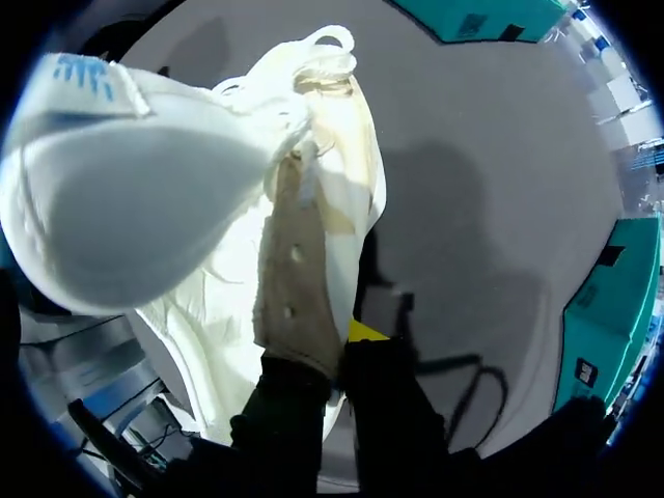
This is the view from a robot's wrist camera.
[INFO] depth to pixel (468, 352) (centimeters): 18.4
[INFO] camera range to pixel (434, 232) (centimeters): 18.4
[INFO] range to pixel (410, 273) (centimeters): 18.7
[INFO] estimated 3D distance, pixel (434, 232) to pixel (410, 273) (centimeters): 4.2
[INFO] pixel (200, 78) depth value (centimeters): 19.7
[INFO] estimated depth of pixel (489, 286) (centimeters): 18.0
